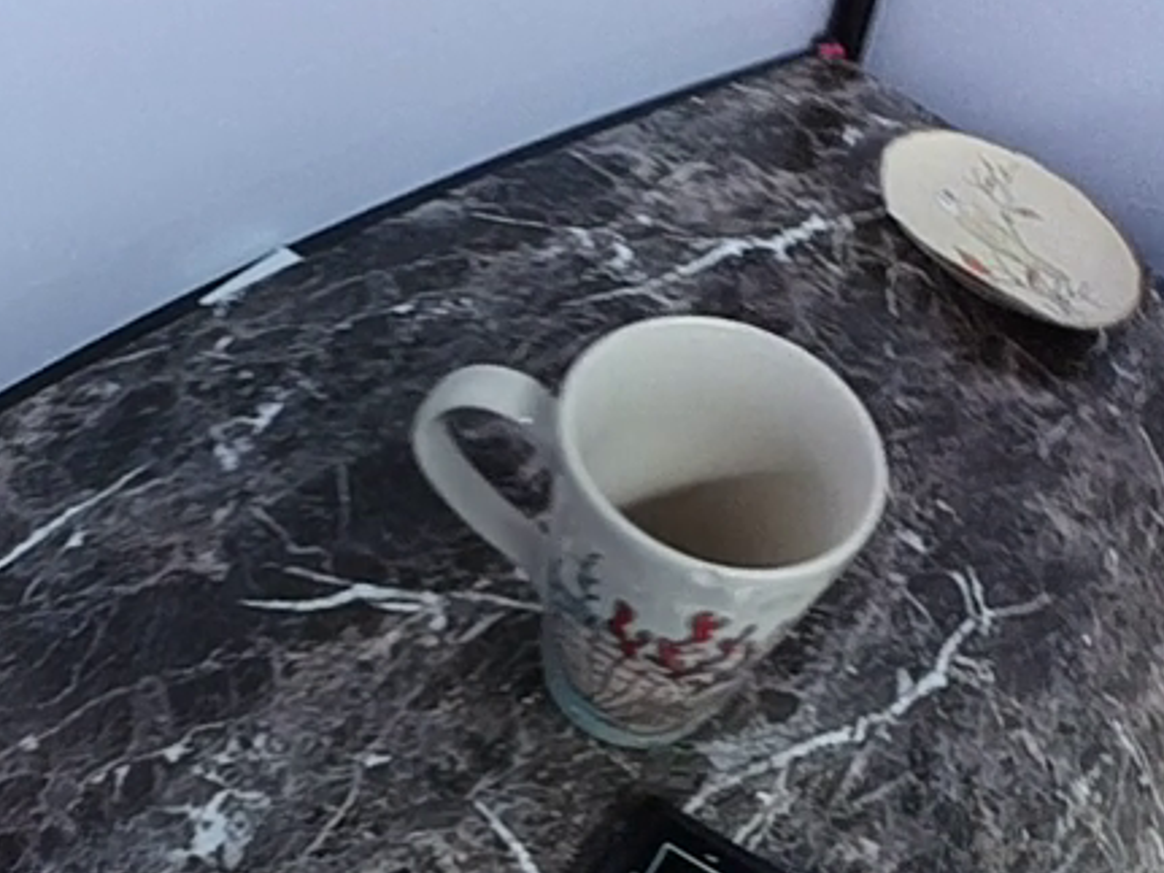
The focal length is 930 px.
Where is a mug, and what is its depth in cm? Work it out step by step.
Position in the image: (719, 466)
Edges: (590, 346), (766, 653)
Apparent size = √((766 - 590)² + (653 - 346)²) = 354 px
Physical size ≈ 10.3 cm
Depth = focal length · physical size / apparent size = 930 · 10.3 / 354 = 27.1 cm
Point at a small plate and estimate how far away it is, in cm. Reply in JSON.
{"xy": [1000, 220], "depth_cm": 53.0}
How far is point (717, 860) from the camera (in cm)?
29.6
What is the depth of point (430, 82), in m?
0.50
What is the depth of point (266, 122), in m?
0.45
